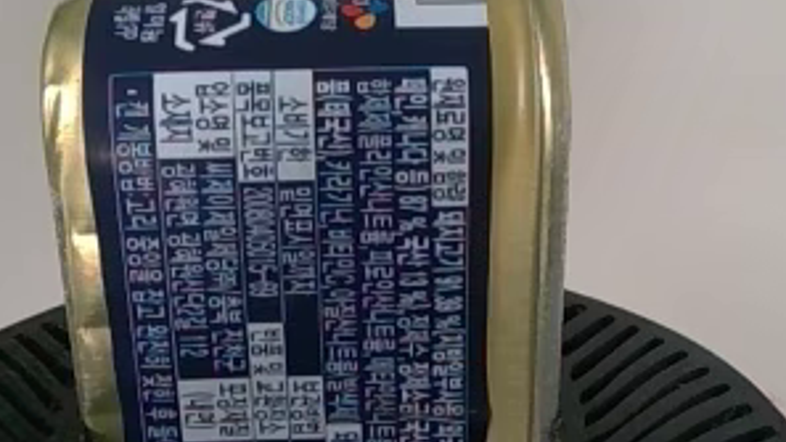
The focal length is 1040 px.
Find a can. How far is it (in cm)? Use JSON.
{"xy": [310, 358], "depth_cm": 9.6}
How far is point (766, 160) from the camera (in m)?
0.411
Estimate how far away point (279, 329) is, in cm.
9.5
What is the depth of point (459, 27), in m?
0.088
